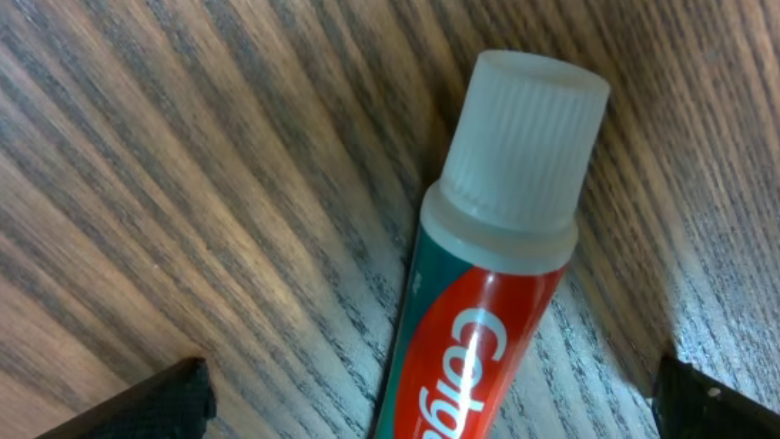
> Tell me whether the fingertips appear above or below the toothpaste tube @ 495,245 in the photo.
below
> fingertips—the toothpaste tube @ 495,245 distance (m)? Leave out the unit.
0.051
